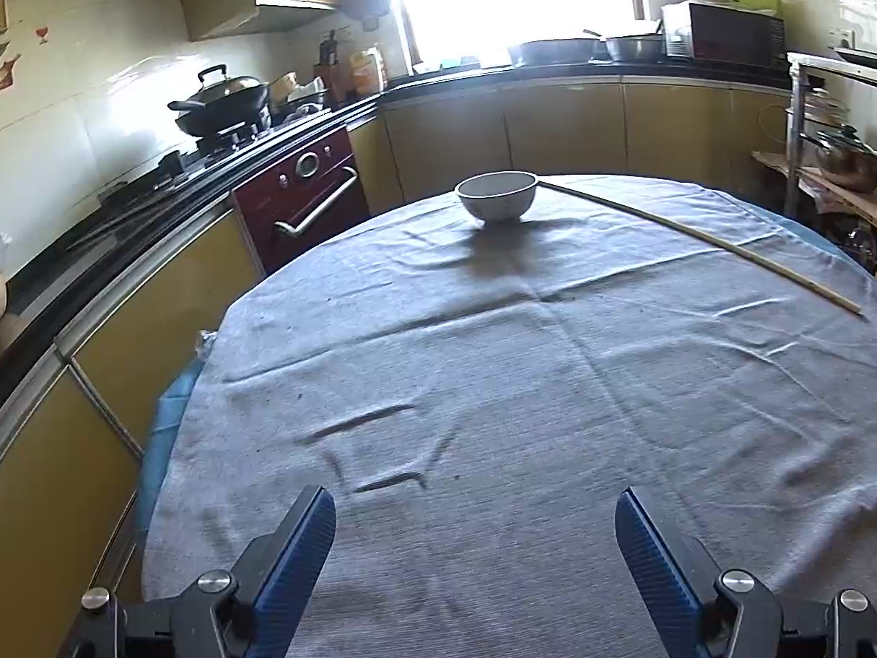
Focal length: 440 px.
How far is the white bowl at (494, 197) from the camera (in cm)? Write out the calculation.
Real size ~ 9.9 cm
Opposite edges: (460, 200), (534, 194)
Size in the image = sqrt((534 - 460)**2 + (200 - 194)**2) = 74 px
Distance = focal length * real size / size in the image = 440 * 9.9 / 74 = 58.9 cm
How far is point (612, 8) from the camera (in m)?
1.46
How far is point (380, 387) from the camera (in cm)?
38.1
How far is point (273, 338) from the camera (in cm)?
48.1
